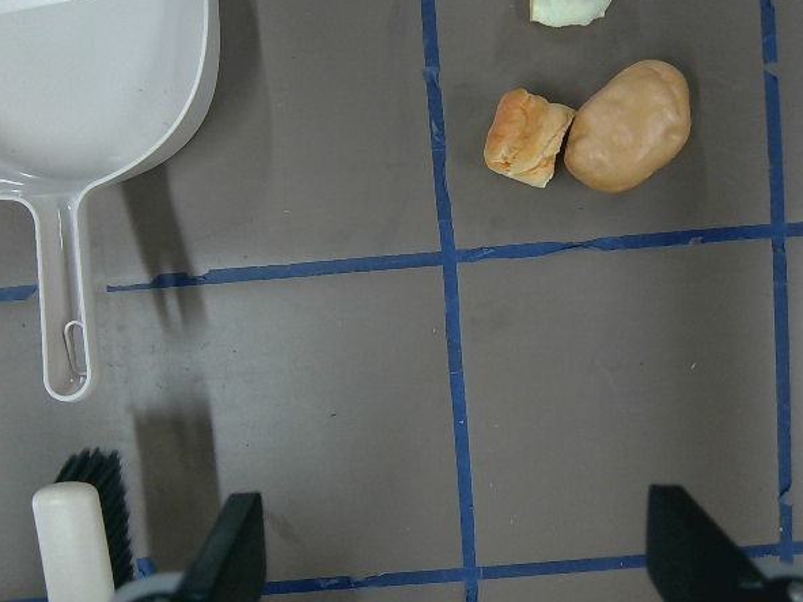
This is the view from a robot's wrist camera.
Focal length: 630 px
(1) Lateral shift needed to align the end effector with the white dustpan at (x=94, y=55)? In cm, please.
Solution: 23.1 centimetres left, more or less.
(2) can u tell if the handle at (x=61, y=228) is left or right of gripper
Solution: Left, judging by the image.
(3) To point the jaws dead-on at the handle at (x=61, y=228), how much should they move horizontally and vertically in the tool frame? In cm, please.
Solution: Move 22.5 centimetres left and 6.1 centimetres up.
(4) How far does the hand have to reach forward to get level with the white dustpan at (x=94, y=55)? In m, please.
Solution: 0.306 metres.
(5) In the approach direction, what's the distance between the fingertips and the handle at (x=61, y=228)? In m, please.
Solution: Estimated 0.239 metres.
